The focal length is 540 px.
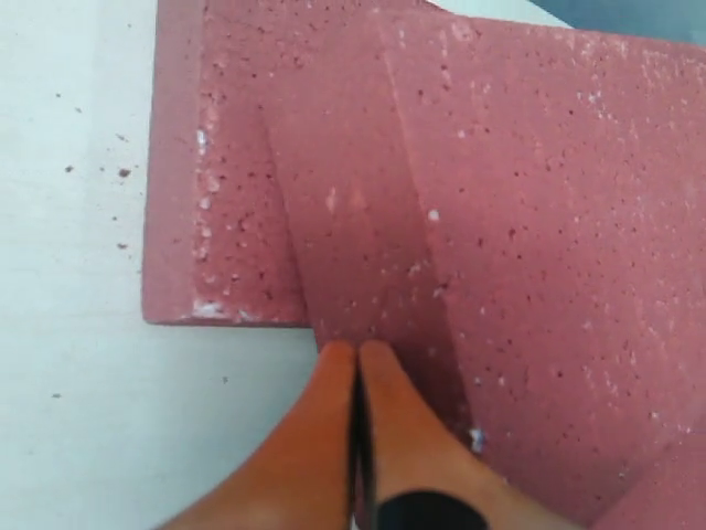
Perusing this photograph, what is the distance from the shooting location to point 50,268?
0.519 feet

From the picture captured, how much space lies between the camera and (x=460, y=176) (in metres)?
0.114

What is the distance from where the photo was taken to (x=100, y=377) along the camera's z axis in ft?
0.531

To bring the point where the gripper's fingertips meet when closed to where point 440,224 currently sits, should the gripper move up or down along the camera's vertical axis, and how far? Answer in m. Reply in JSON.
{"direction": "up", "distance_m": 0.035}

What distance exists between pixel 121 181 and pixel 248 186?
2.12 inches

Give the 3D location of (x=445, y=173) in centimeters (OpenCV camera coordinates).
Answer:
(1.9, -1.4, 11.2)

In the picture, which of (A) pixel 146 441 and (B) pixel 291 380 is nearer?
(A) pixel 146 441

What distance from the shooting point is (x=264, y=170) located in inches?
5.83

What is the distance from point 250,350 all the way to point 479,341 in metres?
0.106

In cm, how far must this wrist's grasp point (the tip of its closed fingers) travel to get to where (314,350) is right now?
8.9

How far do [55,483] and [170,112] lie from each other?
109mm

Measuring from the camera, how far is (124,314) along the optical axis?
0.552 feet

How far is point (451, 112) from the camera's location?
0.117m

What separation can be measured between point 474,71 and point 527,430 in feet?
0.254

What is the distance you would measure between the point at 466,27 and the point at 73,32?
0.123 meters

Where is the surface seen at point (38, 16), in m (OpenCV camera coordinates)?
(-0.095, -0.068, 0.166)

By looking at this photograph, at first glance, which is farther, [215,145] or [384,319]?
[215,145]

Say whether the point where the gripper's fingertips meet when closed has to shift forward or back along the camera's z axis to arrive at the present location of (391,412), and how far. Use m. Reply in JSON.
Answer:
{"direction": "back", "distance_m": 0.034}

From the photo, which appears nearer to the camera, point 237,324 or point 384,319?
point 384,319

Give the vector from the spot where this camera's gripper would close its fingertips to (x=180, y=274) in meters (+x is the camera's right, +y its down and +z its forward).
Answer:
(-0.046, -0.023, 0.022)

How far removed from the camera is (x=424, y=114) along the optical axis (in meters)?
0.113

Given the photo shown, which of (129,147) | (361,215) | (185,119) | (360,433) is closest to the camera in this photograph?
(360,433)

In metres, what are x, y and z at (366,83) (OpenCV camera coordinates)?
(0.003, -0.034, 0.117)

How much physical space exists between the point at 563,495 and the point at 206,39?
0.135 m

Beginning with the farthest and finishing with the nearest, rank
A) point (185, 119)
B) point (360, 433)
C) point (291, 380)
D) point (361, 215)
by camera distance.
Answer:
point (291, 380)
point (185, 119)
point (361, 215)
point (360, 433)

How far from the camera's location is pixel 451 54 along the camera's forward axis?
0.122 m

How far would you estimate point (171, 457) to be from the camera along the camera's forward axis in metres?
0.171
